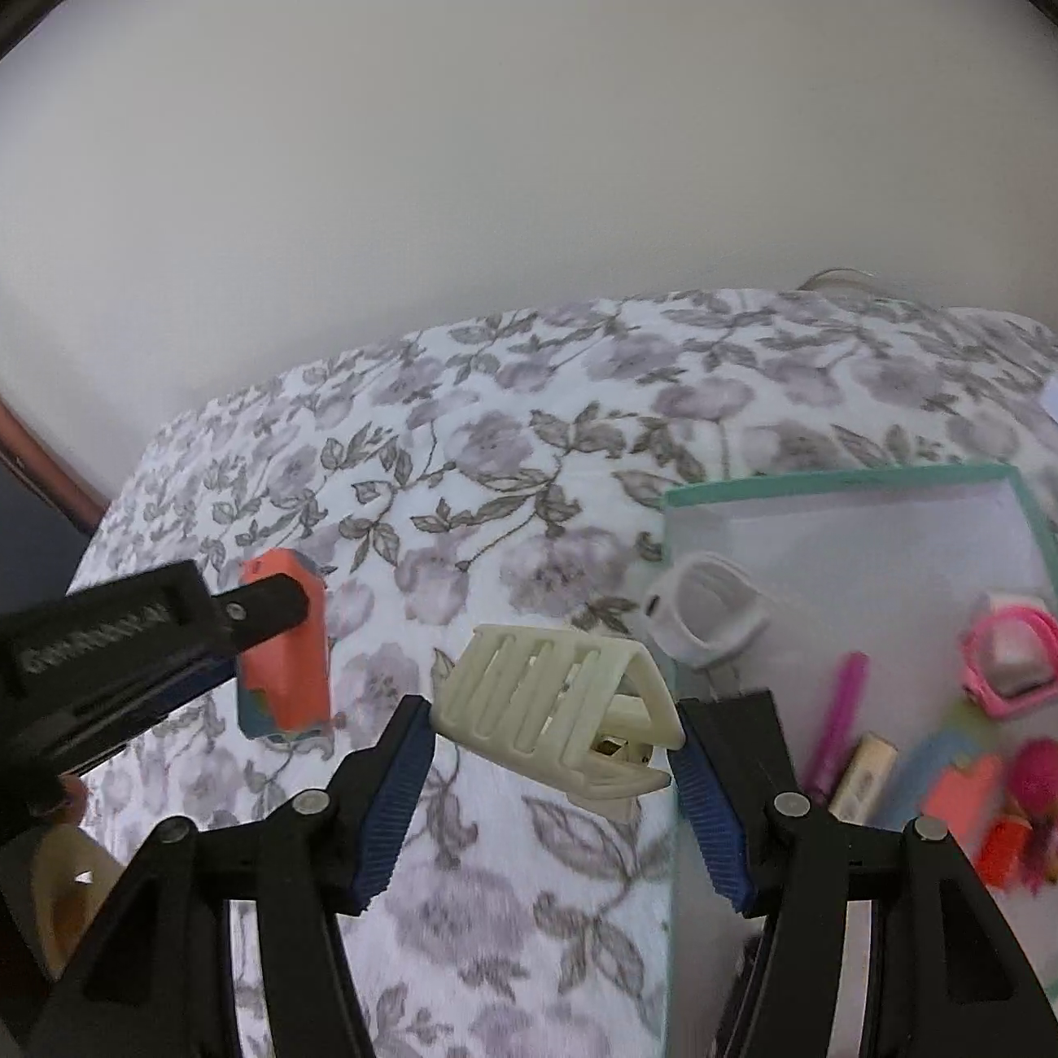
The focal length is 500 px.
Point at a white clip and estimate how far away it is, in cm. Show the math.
Pixel: (708, 619)
Endpoints: (666, 569), (740, 652)
Apparent size = √((740 − 666)² + (652 − 569)²) = 111 px
Physical size ≈ 4.8 cm
Depth = focal length × physical size / apparent size = 500 × 4.8 / 111 = 21.6 cm
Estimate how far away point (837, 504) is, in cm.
24.7
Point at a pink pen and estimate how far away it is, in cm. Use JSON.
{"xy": [838, 725], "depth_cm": 18.6}
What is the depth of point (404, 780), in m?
0.092
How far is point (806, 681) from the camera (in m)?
0.213
